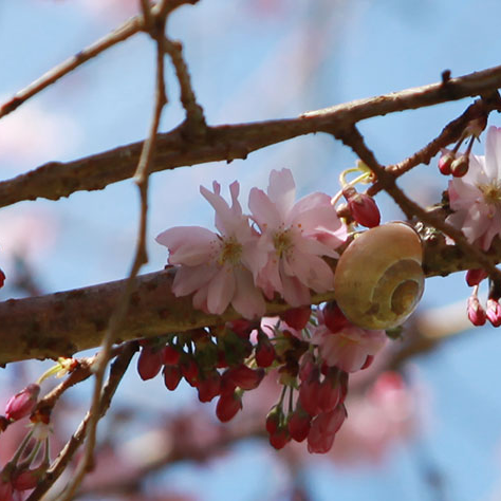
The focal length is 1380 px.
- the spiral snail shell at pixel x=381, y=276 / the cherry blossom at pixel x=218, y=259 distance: 3.3 cm
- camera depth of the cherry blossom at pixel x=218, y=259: 26.7 cm
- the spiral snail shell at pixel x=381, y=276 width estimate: 2.1 cm
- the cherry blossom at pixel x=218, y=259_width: 2.4 cm
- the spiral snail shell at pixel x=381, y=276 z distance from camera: 25.6 cm
